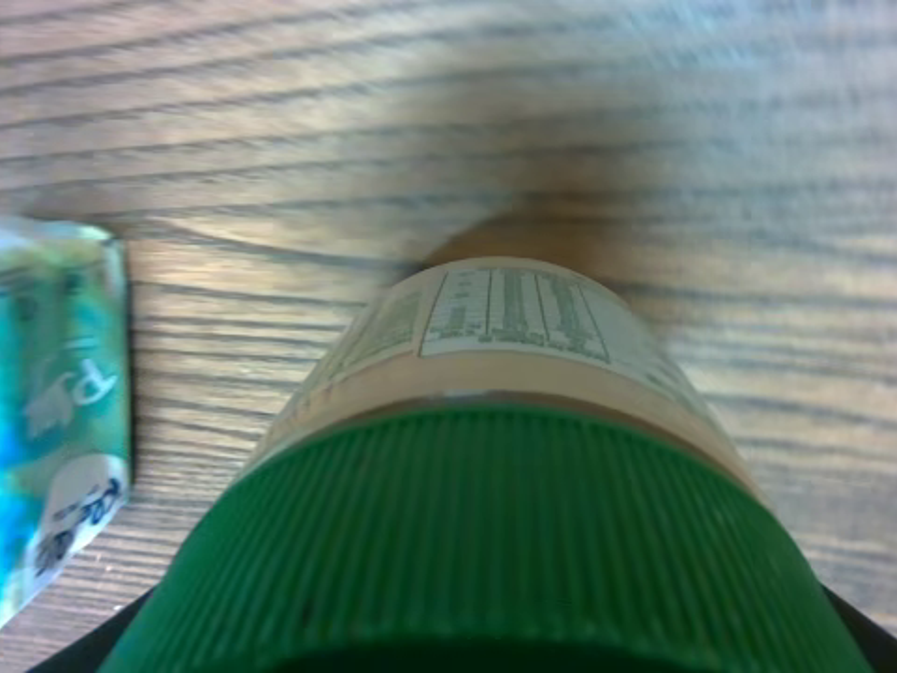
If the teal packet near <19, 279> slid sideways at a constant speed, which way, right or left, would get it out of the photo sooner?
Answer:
left
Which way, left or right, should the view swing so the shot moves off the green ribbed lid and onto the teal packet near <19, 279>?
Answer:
left
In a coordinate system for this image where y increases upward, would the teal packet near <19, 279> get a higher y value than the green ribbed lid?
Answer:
yes
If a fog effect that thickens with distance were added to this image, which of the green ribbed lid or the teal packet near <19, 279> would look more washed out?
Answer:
the teal packet
